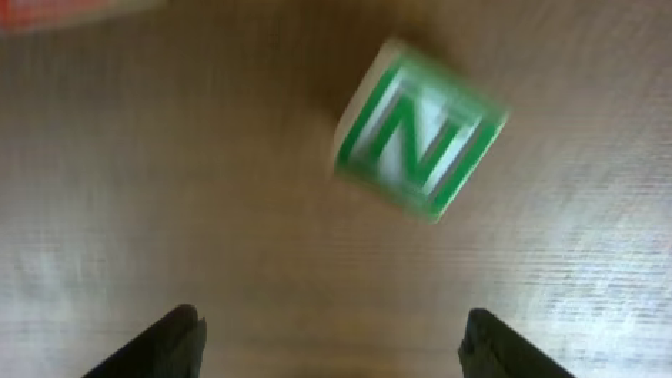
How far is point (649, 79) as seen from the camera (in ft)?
0.419

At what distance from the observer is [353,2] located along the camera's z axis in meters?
0.123

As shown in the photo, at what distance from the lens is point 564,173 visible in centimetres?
14.0

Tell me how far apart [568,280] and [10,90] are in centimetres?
18.7

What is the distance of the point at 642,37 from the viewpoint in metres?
0.124

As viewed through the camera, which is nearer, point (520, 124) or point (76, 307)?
point (520, 124)

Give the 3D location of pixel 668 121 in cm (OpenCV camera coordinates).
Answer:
(9.6, -1.9, 13.2)

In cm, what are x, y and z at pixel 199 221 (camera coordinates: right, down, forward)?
(-4.5, 1.1, 15.3)

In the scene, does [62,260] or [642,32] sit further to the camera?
[62,260]

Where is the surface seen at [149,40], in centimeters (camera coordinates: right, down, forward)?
(-5.4, -4.3, 13.0)

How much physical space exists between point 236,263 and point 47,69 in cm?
8.4

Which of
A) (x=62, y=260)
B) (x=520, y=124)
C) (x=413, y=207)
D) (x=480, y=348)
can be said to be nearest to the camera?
(x=480, y=348)

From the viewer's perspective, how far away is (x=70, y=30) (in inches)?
5.12

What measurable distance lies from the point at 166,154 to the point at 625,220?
5.69 inches

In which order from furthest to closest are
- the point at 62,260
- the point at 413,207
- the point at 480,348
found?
the point at 62,260, the point at 413,207, the point at 480,348

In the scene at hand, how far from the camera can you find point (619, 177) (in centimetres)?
13.9

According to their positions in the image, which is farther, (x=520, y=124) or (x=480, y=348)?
(x=520, y=124)

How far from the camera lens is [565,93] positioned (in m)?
0.130

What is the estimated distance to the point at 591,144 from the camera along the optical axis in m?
0.136

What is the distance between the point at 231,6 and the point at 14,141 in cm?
8.4

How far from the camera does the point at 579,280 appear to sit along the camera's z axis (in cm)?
15.4

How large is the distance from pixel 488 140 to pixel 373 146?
26mm

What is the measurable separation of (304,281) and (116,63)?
9.1cm
